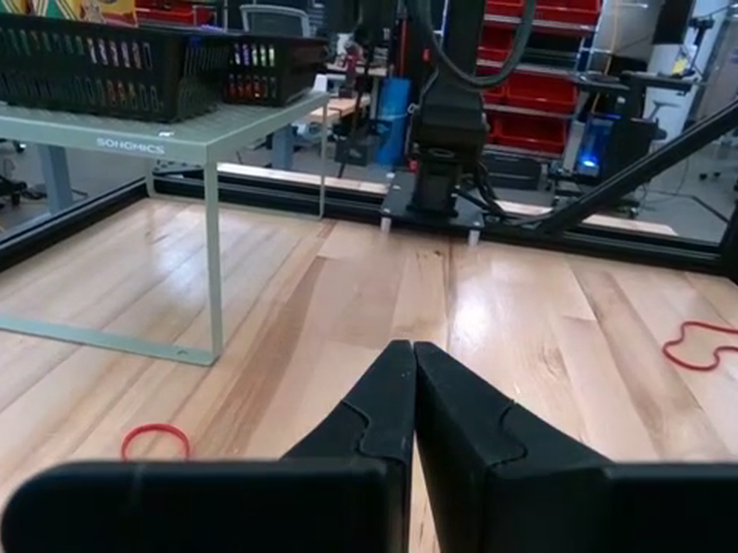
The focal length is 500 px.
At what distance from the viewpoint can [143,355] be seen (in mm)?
345

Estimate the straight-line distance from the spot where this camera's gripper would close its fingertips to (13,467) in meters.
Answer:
0.253

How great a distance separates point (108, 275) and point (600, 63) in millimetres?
3953

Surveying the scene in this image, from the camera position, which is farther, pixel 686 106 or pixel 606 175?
pixel 686 106

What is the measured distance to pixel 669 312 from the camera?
19.23 inches

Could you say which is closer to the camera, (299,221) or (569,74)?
(299,221)

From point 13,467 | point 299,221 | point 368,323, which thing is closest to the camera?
point 13,467

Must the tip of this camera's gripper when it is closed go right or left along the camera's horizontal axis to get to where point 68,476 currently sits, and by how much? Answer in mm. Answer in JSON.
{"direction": "left", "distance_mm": 31}

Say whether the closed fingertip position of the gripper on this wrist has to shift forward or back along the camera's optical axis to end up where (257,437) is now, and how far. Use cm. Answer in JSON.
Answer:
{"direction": "forward", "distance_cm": 17.9}

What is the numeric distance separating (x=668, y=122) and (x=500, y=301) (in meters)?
3.944

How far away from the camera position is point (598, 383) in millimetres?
370

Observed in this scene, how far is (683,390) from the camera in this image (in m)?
0.370

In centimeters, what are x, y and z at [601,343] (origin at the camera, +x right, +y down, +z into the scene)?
(19.8, 5.7, 42.1)

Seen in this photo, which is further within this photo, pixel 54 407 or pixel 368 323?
pixel 368 323

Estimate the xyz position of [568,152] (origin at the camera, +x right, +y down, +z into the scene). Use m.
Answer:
(1.410, -0.876, 3.522)

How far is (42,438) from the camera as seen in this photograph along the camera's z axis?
0.889 ft

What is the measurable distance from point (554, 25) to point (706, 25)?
3.090 feet

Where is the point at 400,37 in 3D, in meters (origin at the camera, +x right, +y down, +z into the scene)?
(0.221, -1.674, 3.488)

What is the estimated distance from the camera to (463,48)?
52.1cm

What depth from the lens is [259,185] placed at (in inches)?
26.19

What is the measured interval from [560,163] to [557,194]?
30.6cm

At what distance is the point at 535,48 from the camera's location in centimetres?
355.8

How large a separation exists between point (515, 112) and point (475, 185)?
323.1 cm

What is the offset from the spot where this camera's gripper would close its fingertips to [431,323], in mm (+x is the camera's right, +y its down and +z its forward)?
(43, 20, 316)

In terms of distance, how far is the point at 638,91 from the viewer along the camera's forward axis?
10.804ft

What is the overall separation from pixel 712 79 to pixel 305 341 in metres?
4.723

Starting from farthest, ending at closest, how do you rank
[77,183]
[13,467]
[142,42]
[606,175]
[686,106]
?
[686,106] > [606,175] > [77,183] > [142,42] > [13,467]
